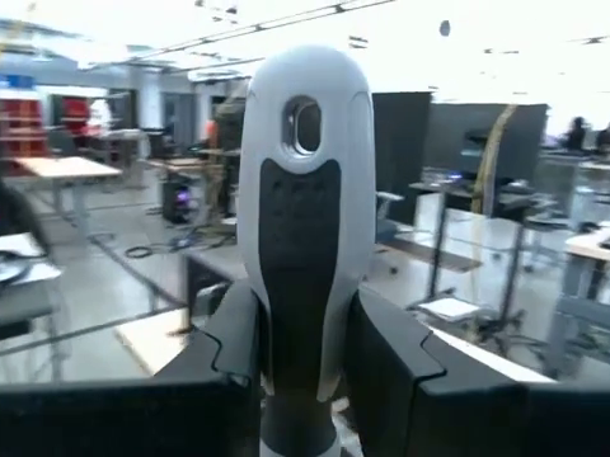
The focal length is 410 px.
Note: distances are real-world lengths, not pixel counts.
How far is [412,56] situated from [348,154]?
418.3cm

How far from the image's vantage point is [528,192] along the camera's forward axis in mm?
2113

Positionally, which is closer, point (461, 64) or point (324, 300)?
point (324, 300)

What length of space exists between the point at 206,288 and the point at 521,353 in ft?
7.561

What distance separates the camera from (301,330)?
0.289ft

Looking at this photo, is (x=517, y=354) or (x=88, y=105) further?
(x=88, y=105)

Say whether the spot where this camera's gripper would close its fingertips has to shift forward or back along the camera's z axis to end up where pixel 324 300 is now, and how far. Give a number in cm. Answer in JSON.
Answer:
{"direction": "back", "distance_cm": 2.3}

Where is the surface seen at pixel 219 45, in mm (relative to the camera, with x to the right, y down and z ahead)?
(-880, -1873, 4128)

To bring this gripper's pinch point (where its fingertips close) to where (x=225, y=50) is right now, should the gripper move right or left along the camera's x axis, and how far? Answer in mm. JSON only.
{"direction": "left", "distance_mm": 813}

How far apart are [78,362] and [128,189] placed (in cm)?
299.7

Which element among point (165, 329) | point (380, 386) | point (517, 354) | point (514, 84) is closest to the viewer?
point (380, 386)

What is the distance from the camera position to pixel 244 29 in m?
4.025

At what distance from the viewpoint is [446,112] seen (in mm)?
2344

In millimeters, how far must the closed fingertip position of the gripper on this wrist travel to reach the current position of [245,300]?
25

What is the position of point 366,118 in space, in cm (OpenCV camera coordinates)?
(1.2, -2.2, 8.3)

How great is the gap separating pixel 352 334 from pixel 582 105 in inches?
172.18

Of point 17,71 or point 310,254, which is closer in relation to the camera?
point 310,254

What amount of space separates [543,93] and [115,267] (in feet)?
12.873

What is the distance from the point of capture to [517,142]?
6.817 ft

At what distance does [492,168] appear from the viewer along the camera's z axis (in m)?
2.113

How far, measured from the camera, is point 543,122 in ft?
6.674

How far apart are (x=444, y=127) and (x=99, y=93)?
11.728 feet

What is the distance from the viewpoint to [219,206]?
4040 mm

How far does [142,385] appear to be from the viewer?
3.5cm

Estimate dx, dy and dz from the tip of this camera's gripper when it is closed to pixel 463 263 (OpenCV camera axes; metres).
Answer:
(1.008, 0.207, 2.625)

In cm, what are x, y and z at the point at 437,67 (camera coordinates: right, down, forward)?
(118.8, -145.0, 382.8)

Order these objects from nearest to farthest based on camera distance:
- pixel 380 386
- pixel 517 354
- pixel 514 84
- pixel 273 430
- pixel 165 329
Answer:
1. pixel 380 386
2. pixel 273 430
3. pixel 165 329
4. pixel 517 354
5. pixel 514 84
